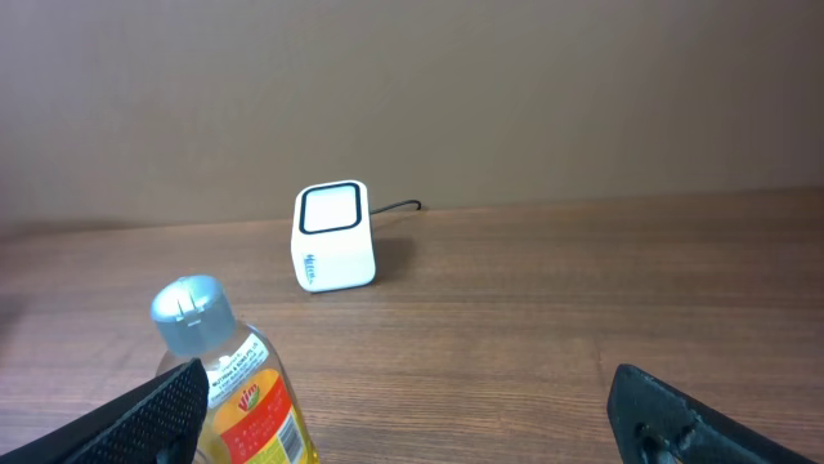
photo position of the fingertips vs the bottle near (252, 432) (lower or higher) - Higher
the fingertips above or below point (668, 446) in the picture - Above
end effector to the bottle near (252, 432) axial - 6.9 cm
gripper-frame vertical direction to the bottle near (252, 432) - Down
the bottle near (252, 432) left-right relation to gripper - Left
